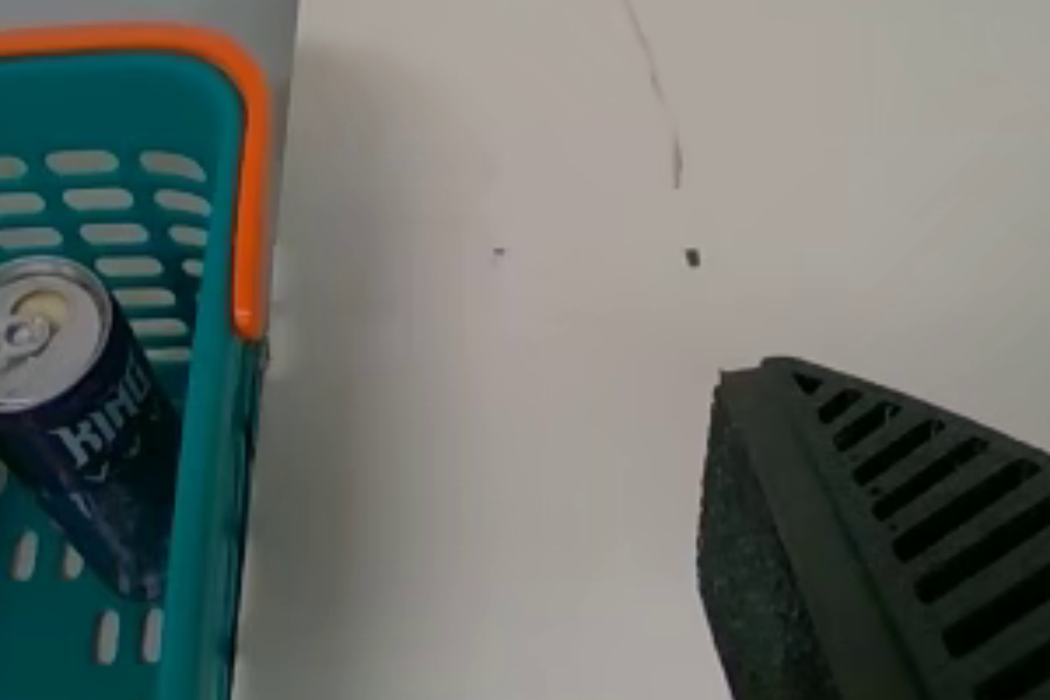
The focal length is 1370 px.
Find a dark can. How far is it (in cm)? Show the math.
Location: (43, 369)
Opposite edges: (21, 475), (150, 373)
Size in pixels = √((150 - 21)² + (475 - 373)²) = 164 px
True size ≈ 5.0 cm
Depth = focal length × true size / size in pixels = 1370 × 5.0 / 164 = 41.8 cm
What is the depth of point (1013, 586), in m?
0.087
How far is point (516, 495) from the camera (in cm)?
37.5
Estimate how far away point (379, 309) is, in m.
0.414
